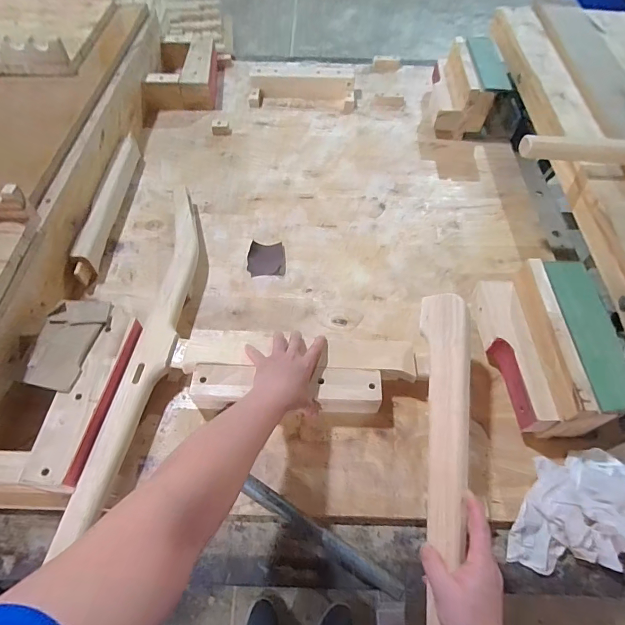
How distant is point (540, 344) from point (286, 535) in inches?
17.89

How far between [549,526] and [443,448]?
20.7 centimetres

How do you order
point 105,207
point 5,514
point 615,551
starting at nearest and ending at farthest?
point 615,551 → point 5,514 → point 105,207

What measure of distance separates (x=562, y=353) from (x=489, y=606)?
328 millimetres

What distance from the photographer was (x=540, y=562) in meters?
0.526

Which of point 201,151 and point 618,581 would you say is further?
point 201,151

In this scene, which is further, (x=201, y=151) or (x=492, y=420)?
(x=201, y=151)

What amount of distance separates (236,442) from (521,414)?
0.425m

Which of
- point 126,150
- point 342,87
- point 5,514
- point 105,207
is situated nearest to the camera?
point 5,514

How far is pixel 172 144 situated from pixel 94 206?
0.974 feet

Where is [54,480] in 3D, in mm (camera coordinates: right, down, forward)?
(-325, 213, 503)

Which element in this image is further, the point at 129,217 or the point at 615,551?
the point at 129,217

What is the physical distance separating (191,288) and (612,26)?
1189mm

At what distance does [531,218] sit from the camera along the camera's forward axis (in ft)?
2.797

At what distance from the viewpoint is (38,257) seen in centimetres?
64.7

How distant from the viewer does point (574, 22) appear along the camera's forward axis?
3.211 ft

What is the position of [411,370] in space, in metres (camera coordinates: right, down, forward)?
(0.152, 0.088, 0.609)

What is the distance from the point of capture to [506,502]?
0.558 m

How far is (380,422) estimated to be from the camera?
2.022 ft

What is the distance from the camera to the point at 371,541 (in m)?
0.549

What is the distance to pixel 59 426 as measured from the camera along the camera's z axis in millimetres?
537

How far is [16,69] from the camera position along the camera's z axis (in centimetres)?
87.4

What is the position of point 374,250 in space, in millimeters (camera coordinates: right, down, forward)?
(128, -128, 815)
